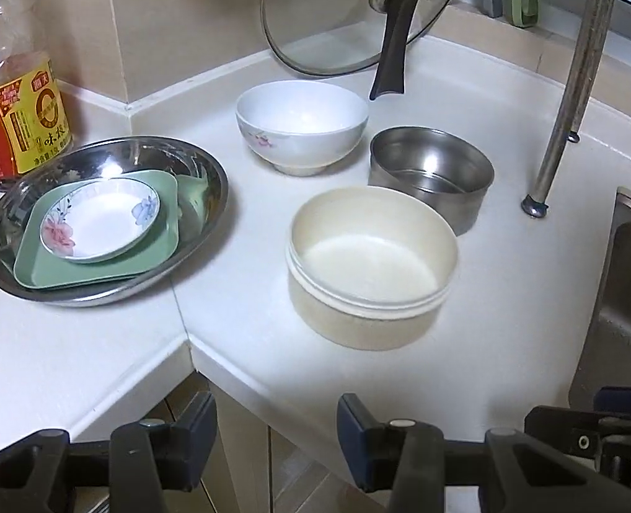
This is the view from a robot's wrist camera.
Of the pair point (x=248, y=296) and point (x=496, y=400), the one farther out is point (x=248, y=296).
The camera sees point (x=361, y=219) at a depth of 36.0 centimetres.
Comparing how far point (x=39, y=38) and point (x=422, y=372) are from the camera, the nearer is point (x=422, y=372).
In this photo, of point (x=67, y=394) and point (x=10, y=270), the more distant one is point (x=10, y=270).
